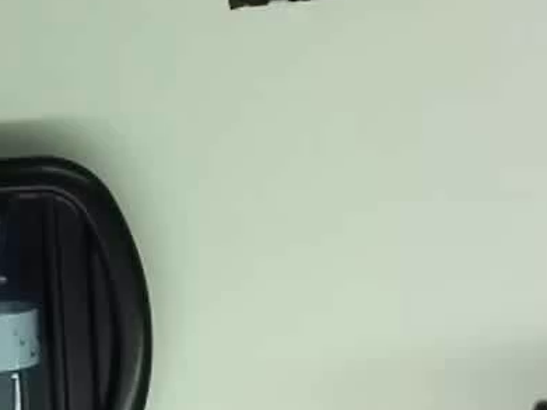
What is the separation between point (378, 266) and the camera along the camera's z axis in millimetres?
484

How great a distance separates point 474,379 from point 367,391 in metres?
0.049

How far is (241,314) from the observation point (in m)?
0.474

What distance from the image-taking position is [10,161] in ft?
1.419

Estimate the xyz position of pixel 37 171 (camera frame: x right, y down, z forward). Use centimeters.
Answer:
(-10.0, -1.5, 43.2)

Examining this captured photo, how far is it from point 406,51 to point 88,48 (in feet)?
0.451

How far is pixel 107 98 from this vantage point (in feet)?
1.489

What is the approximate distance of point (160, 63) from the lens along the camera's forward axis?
457mm

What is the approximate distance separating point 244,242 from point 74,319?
0.275ft

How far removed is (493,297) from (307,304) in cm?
8.3

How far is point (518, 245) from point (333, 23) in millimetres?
130

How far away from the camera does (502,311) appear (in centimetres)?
49.6

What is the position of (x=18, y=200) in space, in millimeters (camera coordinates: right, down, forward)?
(-111, -3, 442)

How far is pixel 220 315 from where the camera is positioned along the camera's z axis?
47.3cm

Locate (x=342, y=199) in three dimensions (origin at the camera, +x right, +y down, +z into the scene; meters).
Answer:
(0.029, -0.002, 0.478)

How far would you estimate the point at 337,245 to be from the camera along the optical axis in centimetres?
47.9

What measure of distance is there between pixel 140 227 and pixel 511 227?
0.541 ft

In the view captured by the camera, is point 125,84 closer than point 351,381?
Yes

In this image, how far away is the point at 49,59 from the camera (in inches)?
17.63
